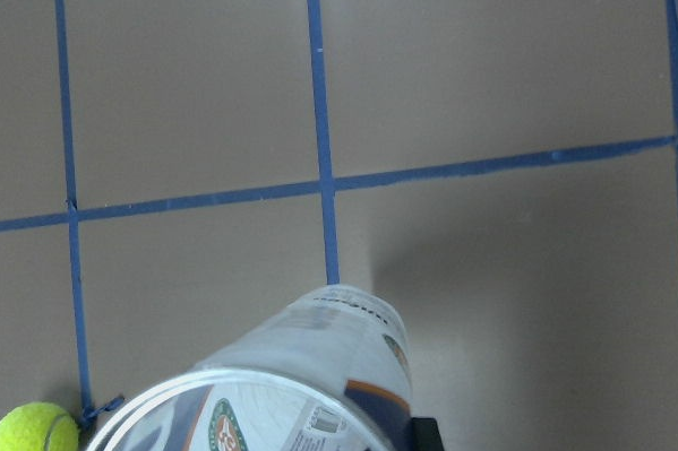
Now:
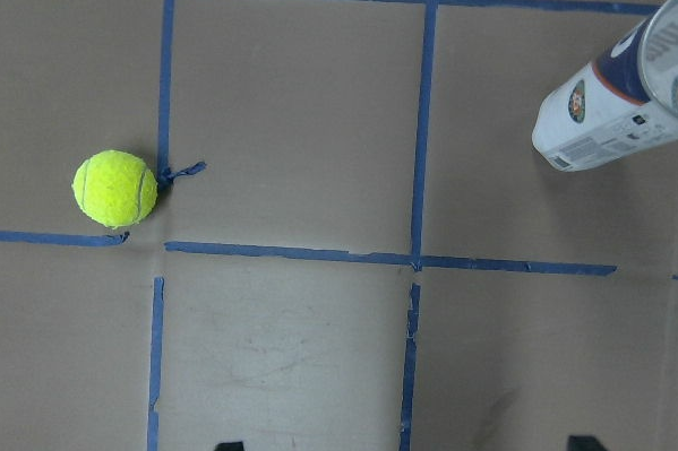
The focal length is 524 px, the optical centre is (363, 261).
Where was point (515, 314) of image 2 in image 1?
out of view
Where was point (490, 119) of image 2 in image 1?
[415, 318]
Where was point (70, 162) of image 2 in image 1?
[10, 404]
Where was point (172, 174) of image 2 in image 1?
[93, 412]
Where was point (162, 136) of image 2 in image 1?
[82, 371]
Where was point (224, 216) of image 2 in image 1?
out of view
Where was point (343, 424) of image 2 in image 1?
out of view
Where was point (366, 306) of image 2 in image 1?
out of view
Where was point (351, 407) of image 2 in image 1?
out of view
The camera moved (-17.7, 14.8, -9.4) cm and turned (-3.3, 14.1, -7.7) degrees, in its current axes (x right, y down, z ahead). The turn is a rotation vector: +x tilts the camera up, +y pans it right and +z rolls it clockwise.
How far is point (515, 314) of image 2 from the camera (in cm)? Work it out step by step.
In image 1: out of view, so can't triangulate
Depth by eye ≈ 48.8 cm
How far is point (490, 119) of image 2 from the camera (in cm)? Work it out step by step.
In image 1: (415, 318)
Lens distortion: small
Without the rotation = (415, 318) rotated by (3.3, -14.1, 7.7) degrees = (280, 286)
Parallax in x = 280 − 490 = -210 px
Pixels from centre = 280 − 363 = -83 px
Depth = (focal length × move right − pixels from centre × move ahead) ÷ parallax = (524 × (-17.7) − (-83) × (-9.4)) ÷ (-210) = (-9274.8 − 780.2) ÷ (-210) = -10055 ÷ (-210) = 47.9 cm
